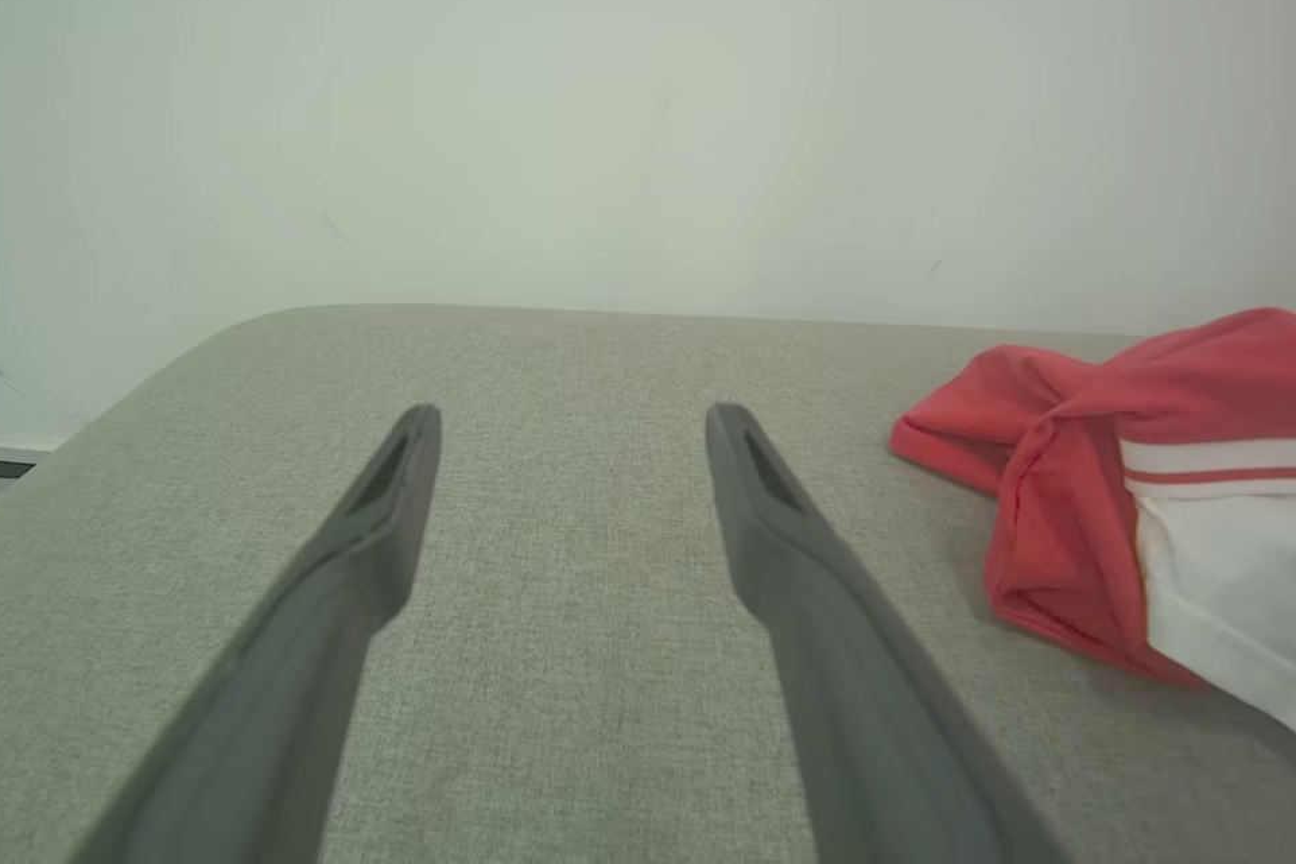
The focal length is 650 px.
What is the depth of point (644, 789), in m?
0.188
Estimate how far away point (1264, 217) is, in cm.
55.6
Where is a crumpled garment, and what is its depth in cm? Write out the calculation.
Position in the image: (1186, 432)
Edges: (1115, 665), (1273, 309)
Size in the image = √((1273 − 1115)² + (665 − 309)²) = 389 px
Real size ≈ 12.6 cm
Distance from the camera = focal length × real size ÷ size in the image = 650 × 12.6 ÷ 389 = 21.1 cm
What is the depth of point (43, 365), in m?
0.724
